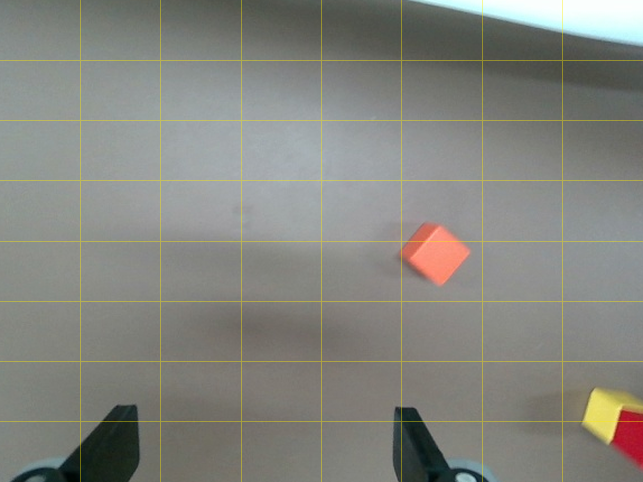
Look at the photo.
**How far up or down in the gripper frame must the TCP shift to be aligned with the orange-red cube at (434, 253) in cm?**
Up 3.2 centimetres.

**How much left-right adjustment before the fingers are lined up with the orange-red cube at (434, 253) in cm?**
Right 16.7 centimetres.

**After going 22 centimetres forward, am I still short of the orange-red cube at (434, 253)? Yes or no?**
Yes.

